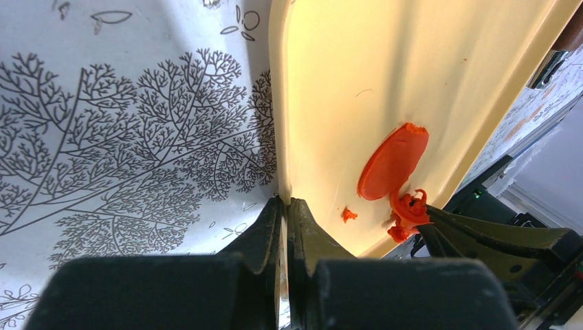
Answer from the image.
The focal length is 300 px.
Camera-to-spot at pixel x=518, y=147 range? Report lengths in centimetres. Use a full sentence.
The distance from the camera to the spot at pixel x=518, y=147 is 48.1cm.
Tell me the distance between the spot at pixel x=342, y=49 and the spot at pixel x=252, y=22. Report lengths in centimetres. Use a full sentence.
The segment joining the spot at pixel x=342, y=49 and the spot at pixel x=252, y=22 has a length of 4.1cm.
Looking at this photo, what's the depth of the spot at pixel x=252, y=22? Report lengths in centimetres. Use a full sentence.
The image puts the spot at pixel x=252, y=22 at a depth of 8.6cm.
